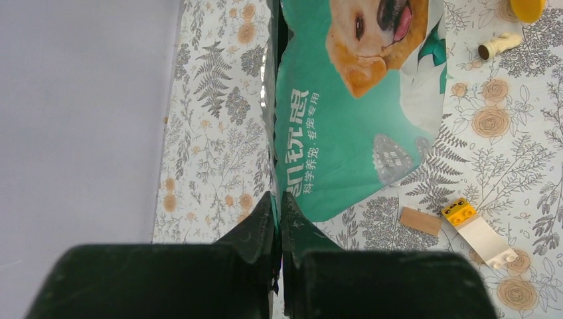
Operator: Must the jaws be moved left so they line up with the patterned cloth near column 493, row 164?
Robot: Nope
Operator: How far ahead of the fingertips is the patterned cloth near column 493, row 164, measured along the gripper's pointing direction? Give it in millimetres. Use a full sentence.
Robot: Along the gripper's pointing direction, the patterned cloth near column 493, row 164 lies ahead of the fingertips by 150mm.
